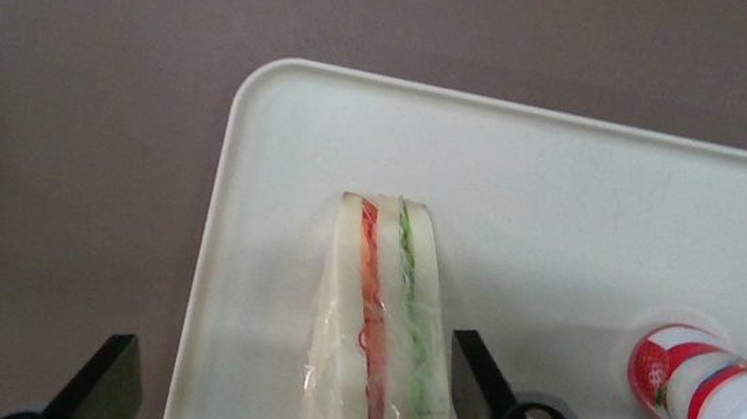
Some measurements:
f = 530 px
**how to center the jaws on the tray at column 548, row 178? left or right, up or down, how much
Answer in cm. Roughly is fine. Say it as you would aloud.**
Right thirteen centimetres, up two centimetres

**What distance along the pointing axis separates the jaws from the tray at column 548, row 178 in cm? Roughly is fine. Say it as you would aloud.**
Twelve centimetres

